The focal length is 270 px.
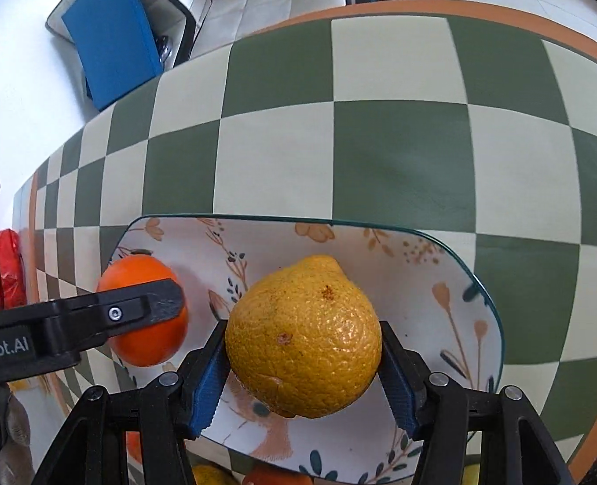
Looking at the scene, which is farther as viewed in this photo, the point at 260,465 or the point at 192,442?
the point at 192,442

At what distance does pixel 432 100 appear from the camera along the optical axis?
12.3 cm

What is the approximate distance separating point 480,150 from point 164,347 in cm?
19.5

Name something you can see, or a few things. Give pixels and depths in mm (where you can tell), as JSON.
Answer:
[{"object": "bumpy yellow citrus", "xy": [305, 344], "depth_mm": 81}, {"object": "blue-seated chair", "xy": [111, 45]}]

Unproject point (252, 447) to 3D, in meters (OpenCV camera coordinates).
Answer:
(-0.031, 0.136, 0.141)

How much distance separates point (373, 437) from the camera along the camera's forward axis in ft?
0.416

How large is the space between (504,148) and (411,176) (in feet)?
0.197

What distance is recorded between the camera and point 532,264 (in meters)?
0.106

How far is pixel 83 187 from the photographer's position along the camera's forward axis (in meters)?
0.239

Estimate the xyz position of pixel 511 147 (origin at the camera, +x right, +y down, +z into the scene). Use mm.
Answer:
(117, -55, 108)

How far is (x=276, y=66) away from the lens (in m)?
0.154

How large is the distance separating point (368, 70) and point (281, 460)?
0.813ft

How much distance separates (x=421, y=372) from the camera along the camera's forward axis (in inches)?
2.95

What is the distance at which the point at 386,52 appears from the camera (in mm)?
130

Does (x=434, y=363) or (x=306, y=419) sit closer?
(x=434, y=363)

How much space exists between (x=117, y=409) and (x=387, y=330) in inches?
4.05

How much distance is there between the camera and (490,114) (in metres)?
0.111

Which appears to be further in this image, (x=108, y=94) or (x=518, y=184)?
(x=108, y=94)
